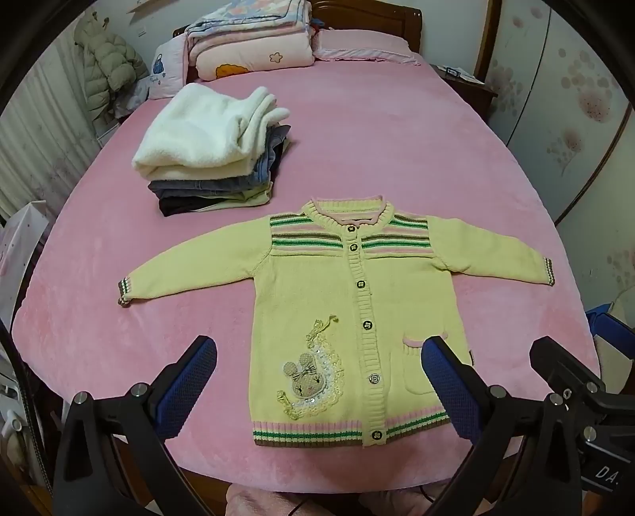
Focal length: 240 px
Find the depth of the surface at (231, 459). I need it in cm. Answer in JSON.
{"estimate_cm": 23.8}
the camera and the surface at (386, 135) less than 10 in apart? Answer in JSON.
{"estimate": false}
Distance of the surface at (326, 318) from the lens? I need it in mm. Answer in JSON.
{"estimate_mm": 331}
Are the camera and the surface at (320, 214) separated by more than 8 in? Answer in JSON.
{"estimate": true}
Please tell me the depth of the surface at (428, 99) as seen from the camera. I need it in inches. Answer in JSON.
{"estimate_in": 28.6}
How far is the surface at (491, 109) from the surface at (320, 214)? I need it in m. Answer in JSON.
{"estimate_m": 1.929}
